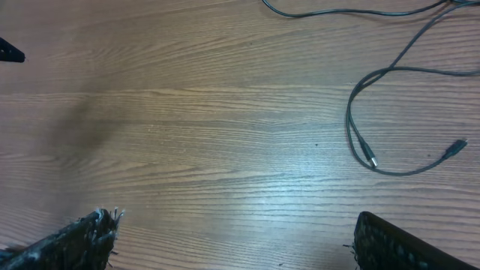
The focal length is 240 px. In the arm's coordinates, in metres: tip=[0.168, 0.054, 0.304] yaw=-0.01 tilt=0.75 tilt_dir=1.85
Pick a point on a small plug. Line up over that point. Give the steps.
Small plug: pixel (460, 143)
Going straight down, the gripper lands at: (289, 209)
Offset right in the picture: about 0.249 m
Offset up in the picture: about 0.095 m
Picture right, in the arm's axes = (cos(yaw), sin(yaw)) = (cos(-0.01), sin(-0.01)) = (1.000, -0.010)
Picture up, in the arm's axes = (-sin(yaw), cos(yaw)) = (0.010, 1.000)
Move = offset right * picture right + offset up * picture up = 0.249 * (1.000, -0.010) + 0.095 * (0.010, 1.000) = (0.250, 0.093) m
Target = tip + move = (0.168, 0.054) + (0.250, 0.093) = (0.418, 0.147) m
Distance to move = sqrt(0.250^2 + 0.093^2) = 0.267 m
Lined up already (within 0.02 m)? 0.267 >= 0.02, so no
